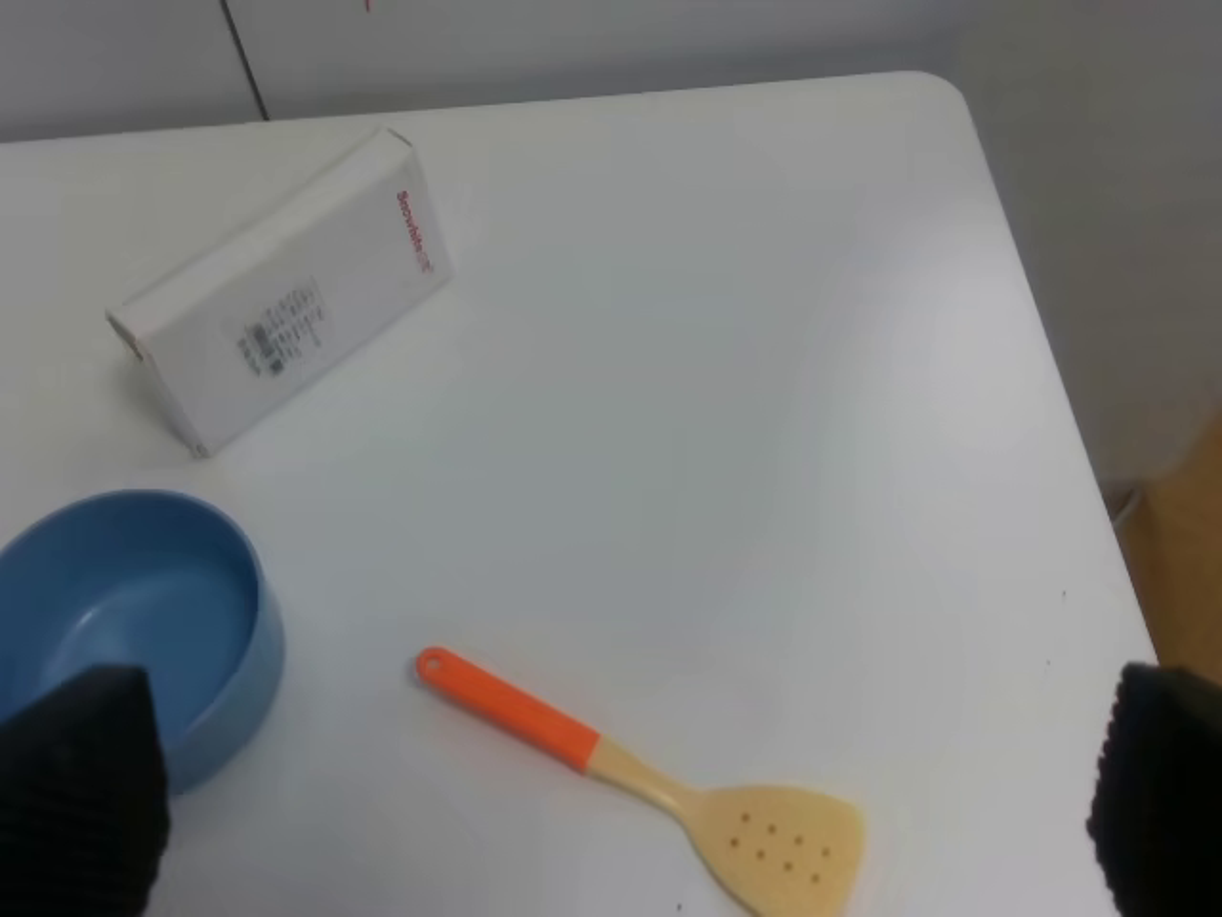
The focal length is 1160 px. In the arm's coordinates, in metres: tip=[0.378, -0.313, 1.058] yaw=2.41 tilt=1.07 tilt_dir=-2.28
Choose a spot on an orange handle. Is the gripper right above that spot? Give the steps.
Orange handle: at (526, 715)
Going straight down, the gripper lands: below the picture
Offset right in the picture ≈ -0.040 m
Offset up in the picture ≈ 0.147 m
Picture right, in the arm's axes = (cos(yaw), sin(yaw)) = (cos(2.41), sin(2.41)) = (-0.744, 0.668)
Picture up, in the arm's axes = (-sin(yaw), cos(yaw)) = (-0.668, -0.744)
Move = offset right × picture right + offset up × picture up = -0.040 × (-0.744, 0.668) + 0.147 × (-0.668, -0.744) = (-0.068, -0.136) m
New position = tip + move = (0.378, -0.313) + (-0.068, -0.136) = (0.310, -0.449) m
Length of the move = √((-0.068)² + (-0.136)²) = 0.152 m
Lined up (within 0.02 m)? 0.152 ≥ 0.02, so no
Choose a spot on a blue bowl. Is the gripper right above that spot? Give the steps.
Blue bowl: at (115, 612)
Going straight down, the gripper lands: below the picture
Offset right in the picture ≈ -0.209 m
Offset up in the picture ≈ 0.202 m
Picture right, in the arm's axes = (cos(yaw), sin(yaw)) = (cos(2.41), sin(2.41)) = (-0.744, 0.668)
Picture up, in the arm's axes = (-sin(yaw), cos(yaw)) = (-0.668, -0.744)
Move = offset right × picture right + offset up × picture up = -0.209 × (-0.744, 0.668) + 0.202 × (-0.668, -0.744) = (0.021, -0.290) m
New position = tip + move = (0.378, -0.313) + (0.021, -0.290) = (0.399, -0.603) m
Length of the move = √(0.021² + (-0.290)²) = 0.291 m
Lined up (within 0.02 m)? 0.291 ≥ 0.02, so no
